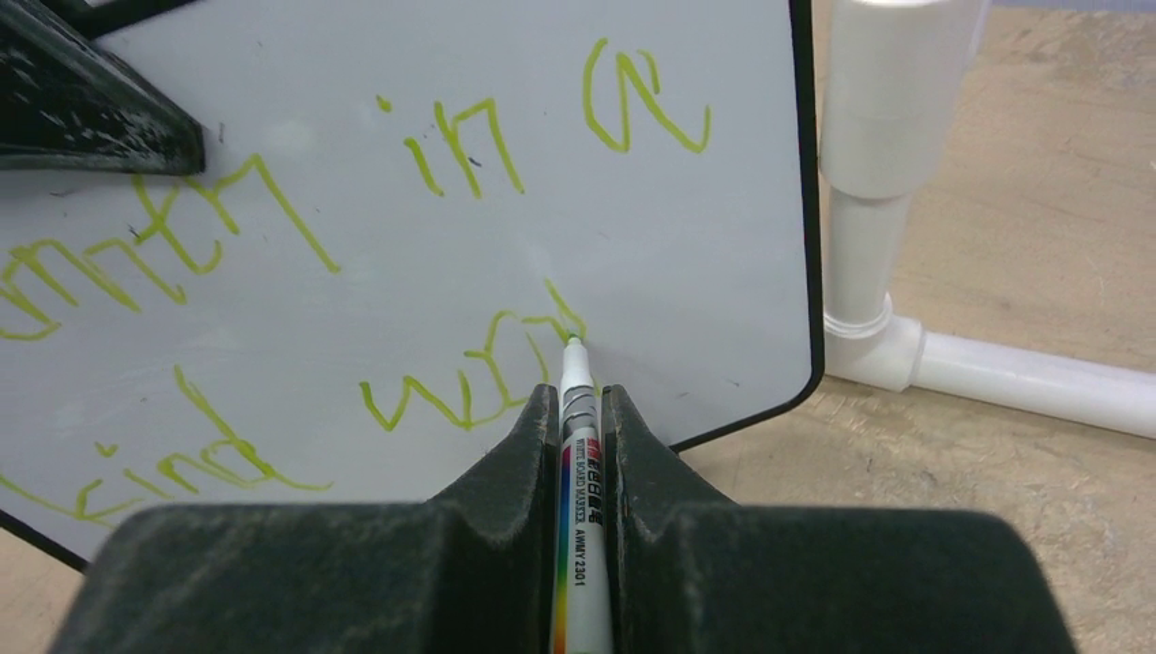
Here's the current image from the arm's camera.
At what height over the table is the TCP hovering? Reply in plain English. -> The drop is 12.9 centimeters.
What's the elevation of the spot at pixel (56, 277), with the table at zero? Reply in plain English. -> Its height is 16.7 centimeters.
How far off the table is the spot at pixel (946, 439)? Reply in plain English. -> It's 0.0 centimeters up.
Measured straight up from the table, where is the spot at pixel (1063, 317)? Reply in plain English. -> Its height is 0.0 centimeters.
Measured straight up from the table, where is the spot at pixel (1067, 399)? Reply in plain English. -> It's 2.1 centimeters up.
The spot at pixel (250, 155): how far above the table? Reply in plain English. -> It's 18.3 centimeters up.
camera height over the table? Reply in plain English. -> The camera is at 26.4 centimeters.
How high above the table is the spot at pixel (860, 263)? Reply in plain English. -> Its height is 8.7 centimeters.
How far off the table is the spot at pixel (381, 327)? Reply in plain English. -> It's 12.6 centimeters up.
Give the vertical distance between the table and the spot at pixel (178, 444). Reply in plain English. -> It's 10.3 centimeters up.
